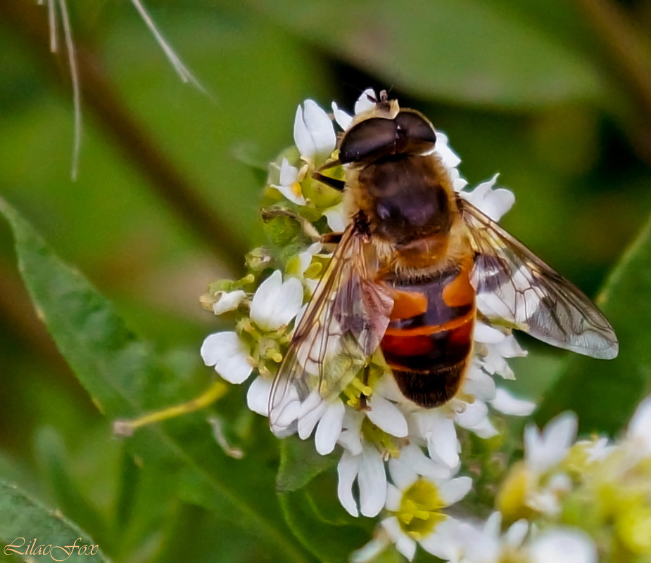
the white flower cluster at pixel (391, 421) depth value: 0.062 meters
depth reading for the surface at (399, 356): 0.062 meters
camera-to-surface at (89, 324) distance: 0.066 meters
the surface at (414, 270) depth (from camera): 0.065 meters
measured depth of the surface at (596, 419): 0.073 meters
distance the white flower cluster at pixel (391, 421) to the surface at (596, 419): 0.015 meters
